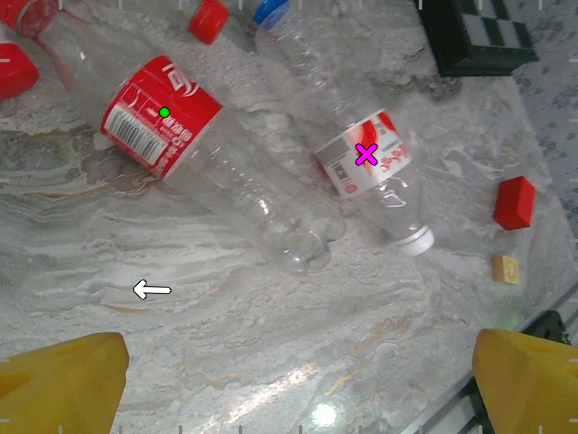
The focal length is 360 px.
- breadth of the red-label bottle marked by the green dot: 5 centimetres
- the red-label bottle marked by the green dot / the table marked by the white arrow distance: 11 centimetres
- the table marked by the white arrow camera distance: 22 centimetres
